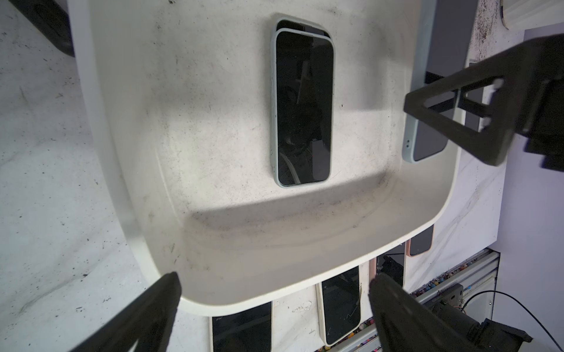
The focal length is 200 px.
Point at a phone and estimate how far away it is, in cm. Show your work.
Pixel: (241, 331)
Edge pixels: (209, 326), (271, 326)
Apparent size = 271 - 209 = 62 px
Real size: about 7.8 cm
Depth = focal length * real size / apparent size = 200 * 7.8 / 62 = 25.2 cm
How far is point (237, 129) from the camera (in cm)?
20.8
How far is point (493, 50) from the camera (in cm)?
41.3
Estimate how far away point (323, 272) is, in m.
0.181
